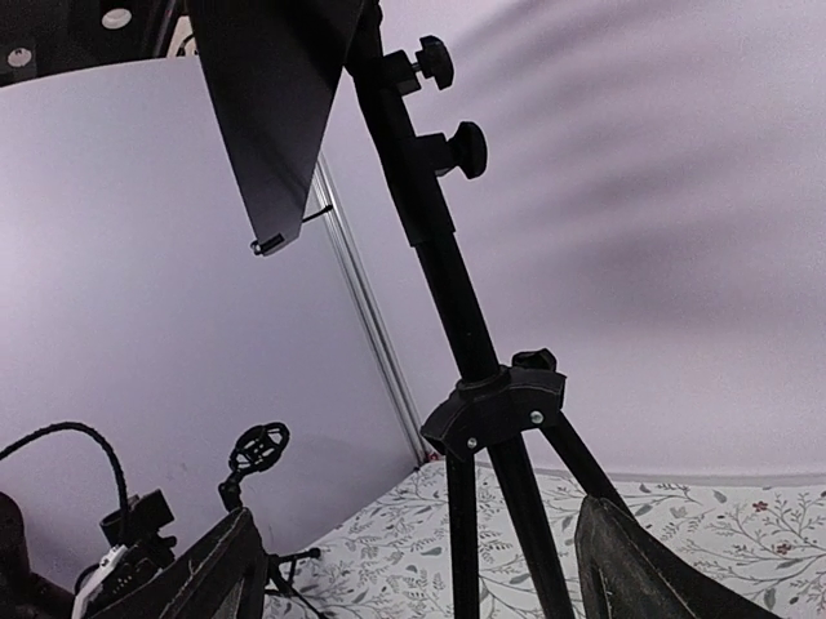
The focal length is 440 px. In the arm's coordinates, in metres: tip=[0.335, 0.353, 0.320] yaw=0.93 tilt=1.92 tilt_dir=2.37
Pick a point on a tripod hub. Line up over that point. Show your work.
Tripod hub: pixel (497, 401)
Going straight down, the gripper lands at: (420, 531)
Error right in the image ~ 0.034 m
Error up in the image ~ 0.094 m
Image right, in the arm's axes = (cos(yaw), sin(yaw)) = (cos(0.93), sin(0.93)) = (0.598, 0.802)
Image up, in the arm's axes = (-sin(yaw), cos(yaw)) = (-0.802, 0.598)
Move = error right * image right + error up * image up = 0.034 * (0.598, 0.802) + 0.094 * (-0.802, 0.598) = (-0.055, 0.083) m
New position = tip + move = (0.335, 0.353) + (-0.055, 0.083) = (0.280, 0.436) m
Distance to move = sqrt((-0.055)**2 + 0.083**2) = 0.100 m
Lined up to begin with (within 0.02 m)? 0.100 >= 0.02, so no
